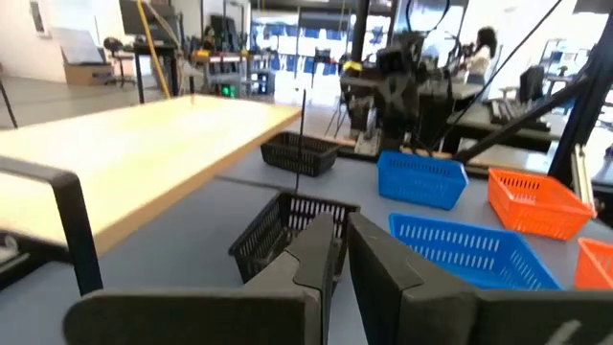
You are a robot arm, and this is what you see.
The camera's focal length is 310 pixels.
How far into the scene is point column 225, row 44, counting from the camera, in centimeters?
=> About 441.7cm.
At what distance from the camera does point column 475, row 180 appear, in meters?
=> About 0.689m from the camera.
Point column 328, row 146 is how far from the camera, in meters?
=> Roughly 0.765m.
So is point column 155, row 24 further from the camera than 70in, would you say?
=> Yes.
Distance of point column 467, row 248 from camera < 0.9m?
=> Yes.
